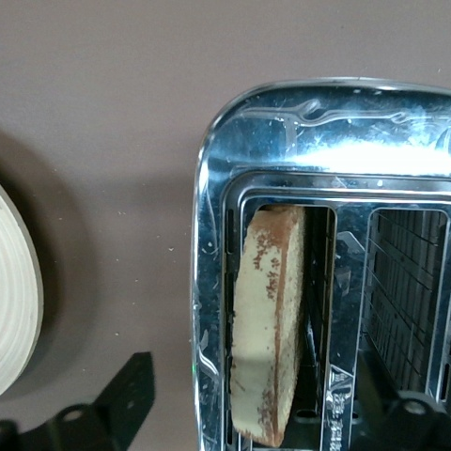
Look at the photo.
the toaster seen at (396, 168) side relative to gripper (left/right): right
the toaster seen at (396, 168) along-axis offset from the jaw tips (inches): 0.3
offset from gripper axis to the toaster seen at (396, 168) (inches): right: 2.5 and up: 3.4
